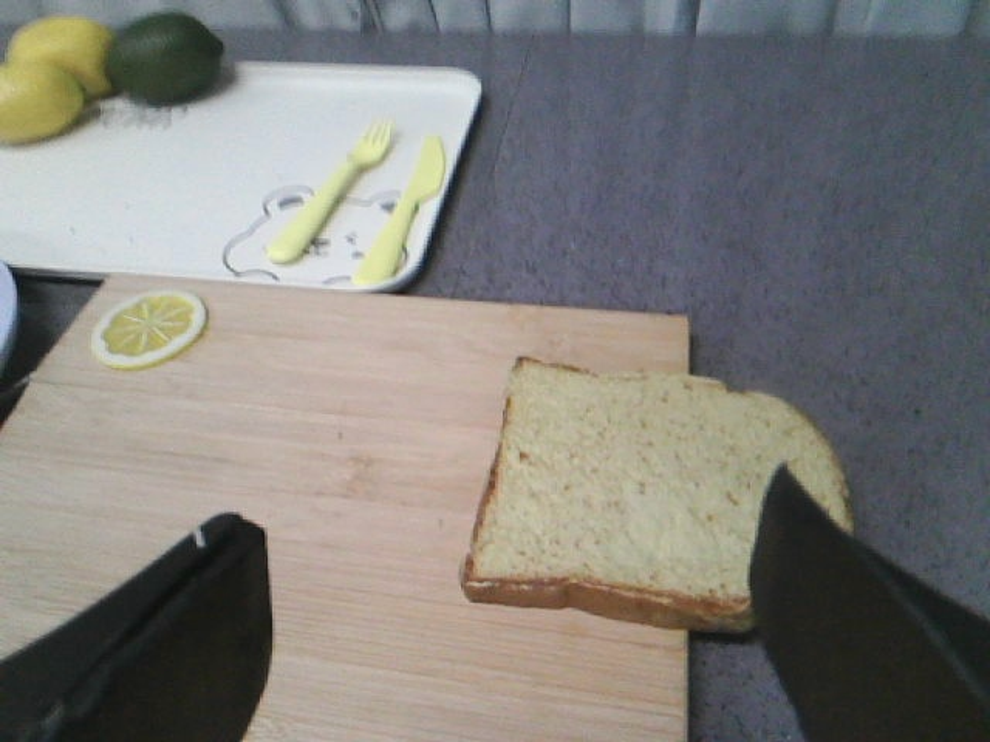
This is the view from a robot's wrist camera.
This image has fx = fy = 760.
To line the bread up with the gripper, the robot's other arm would have to move it in this image to the left.
Moving the bread over to the wooden cutting board at pixel (328, 416) requires a horizontal shift in the frame to the left.
